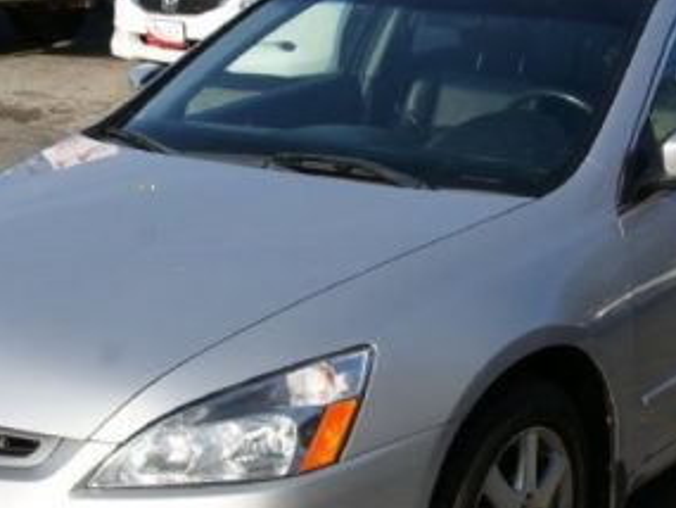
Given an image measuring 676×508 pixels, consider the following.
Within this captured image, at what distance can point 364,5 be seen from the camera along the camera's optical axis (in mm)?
5013

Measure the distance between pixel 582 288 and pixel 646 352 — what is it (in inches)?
14.4

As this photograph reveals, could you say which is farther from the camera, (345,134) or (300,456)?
(345,134)

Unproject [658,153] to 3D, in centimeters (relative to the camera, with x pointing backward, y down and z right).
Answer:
(-438, -26, 82)

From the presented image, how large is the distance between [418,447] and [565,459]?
65 cm

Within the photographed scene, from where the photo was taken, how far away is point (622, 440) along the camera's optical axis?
422 centimetres

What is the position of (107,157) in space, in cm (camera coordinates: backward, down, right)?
(-472, -26, -63)

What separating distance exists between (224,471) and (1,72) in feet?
31.9

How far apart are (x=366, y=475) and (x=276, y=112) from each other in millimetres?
1586

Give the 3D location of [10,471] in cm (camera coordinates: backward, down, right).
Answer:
(-344, 43, -65)

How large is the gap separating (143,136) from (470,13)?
0.99m

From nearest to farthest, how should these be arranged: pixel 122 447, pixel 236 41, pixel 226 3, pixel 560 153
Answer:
pixel 122 447 < pixel 560 153 < pixel 236 41 < pixel 226 3

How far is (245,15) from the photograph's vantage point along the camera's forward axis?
540 cm

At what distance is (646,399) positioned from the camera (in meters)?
4.29

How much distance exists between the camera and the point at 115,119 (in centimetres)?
509

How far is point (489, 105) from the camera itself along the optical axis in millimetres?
4521

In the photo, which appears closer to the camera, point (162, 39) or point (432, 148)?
point (432, 148)

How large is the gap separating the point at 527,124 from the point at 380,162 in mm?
396

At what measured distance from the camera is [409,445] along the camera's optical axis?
3519mm

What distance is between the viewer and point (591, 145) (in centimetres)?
428

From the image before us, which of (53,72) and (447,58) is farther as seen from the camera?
(53,72)

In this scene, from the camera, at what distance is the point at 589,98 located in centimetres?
442

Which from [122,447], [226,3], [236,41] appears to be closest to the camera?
[122,447]
